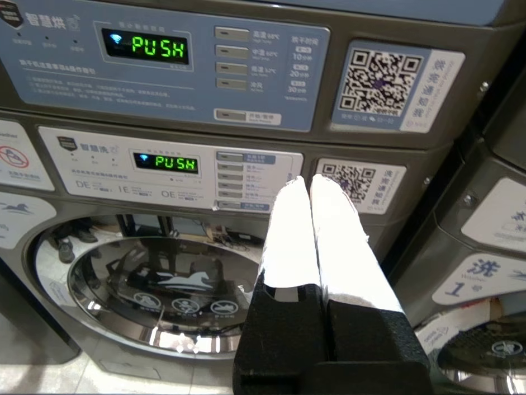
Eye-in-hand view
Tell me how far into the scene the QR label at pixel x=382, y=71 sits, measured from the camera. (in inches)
12.6 in
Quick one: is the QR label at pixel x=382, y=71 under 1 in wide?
no
